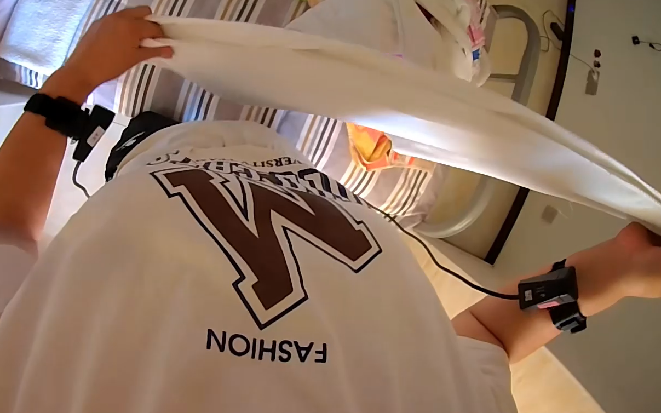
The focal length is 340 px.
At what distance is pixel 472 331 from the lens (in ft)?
1.133

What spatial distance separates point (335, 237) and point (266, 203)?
5.3 cm

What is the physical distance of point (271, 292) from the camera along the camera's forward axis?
0.178 m

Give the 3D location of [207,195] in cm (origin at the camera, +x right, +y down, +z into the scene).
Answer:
(-7.8, -0.7, 20.4)

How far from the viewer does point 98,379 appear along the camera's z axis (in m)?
0.111

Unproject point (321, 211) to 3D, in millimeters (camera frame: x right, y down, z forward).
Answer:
(-7, 4, 241)

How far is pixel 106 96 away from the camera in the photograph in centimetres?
65.2

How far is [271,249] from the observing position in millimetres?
196

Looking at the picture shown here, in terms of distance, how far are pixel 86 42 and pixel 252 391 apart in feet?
1.199

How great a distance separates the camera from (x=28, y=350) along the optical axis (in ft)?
0.336

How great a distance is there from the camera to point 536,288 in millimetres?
277

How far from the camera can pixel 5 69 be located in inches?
19.23

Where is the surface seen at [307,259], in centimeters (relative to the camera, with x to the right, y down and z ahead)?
(-1.4, 3.3, 20.6)

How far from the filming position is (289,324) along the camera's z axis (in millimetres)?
175

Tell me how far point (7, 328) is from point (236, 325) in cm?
13.0
